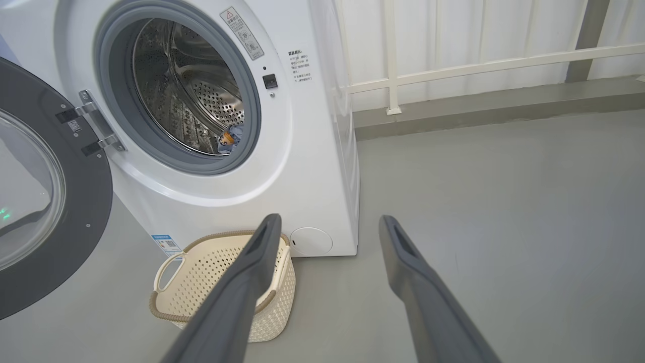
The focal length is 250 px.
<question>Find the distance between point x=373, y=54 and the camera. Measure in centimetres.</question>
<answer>About 107.9 centimetres.</answer>
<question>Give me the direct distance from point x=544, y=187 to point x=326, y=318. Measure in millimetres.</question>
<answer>About 691 millimetres.</answer>
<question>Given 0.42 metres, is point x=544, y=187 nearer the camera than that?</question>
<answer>No.</answer>
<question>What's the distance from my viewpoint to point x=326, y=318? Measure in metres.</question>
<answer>About 0.505 metres.</answer>
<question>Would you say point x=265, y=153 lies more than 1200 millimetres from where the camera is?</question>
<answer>No.</answer>
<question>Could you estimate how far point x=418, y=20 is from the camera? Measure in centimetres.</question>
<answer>About 100.6 centimetres.</answer>
